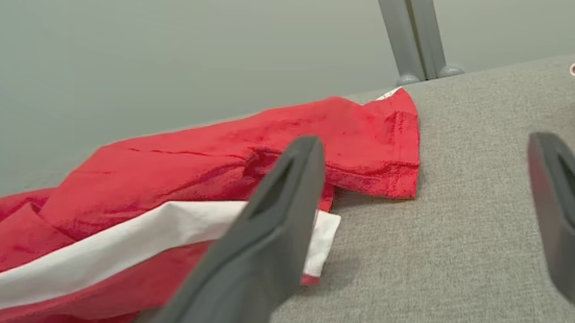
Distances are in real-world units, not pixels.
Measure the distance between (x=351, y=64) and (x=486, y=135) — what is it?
461 mm

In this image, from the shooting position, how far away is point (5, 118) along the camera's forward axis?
994mm

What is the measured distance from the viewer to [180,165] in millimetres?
296

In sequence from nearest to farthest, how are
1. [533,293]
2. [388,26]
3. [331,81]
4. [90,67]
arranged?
1. [533,293]
2. [388,26]
3. [331,81]
4. [90,67]

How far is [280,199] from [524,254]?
0.197 meters

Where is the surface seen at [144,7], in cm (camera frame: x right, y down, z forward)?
(-20.8, -22.9, 80.7)

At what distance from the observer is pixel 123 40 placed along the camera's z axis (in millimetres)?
848

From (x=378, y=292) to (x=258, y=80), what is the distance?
0.609 m

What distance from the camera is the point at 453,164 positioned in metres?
0.326

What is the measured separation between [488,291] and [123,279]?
180 mm

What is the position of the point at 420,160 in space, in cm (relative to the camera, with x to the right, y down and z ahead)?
(8.9, 0.0, 34.1)

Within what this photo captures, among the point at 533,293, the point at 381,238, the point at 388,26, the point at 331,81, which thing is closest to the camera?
the point at 533,293

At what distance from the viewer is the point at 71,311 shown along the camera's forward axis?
0.280 meters

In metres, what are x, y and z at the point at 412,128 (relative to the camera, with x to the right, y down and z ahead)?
(0.091, -0.023, 0.370)

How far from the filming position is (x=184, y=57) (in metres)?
0.843

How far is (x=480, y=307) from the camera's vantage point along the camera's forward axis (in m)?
0.235

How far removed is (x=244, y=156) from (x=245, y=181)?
0.014 metres

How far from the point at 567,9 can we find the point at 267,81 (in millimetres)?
466

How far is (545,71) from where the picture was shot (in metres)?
0.397

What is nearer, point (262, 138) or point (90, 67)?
point (262, 138)

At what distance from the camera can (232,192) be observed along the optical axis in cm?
29.6

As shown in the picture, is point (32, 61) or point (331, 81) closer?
point (331, 81)

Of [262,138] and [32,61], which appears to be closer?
[262,138]
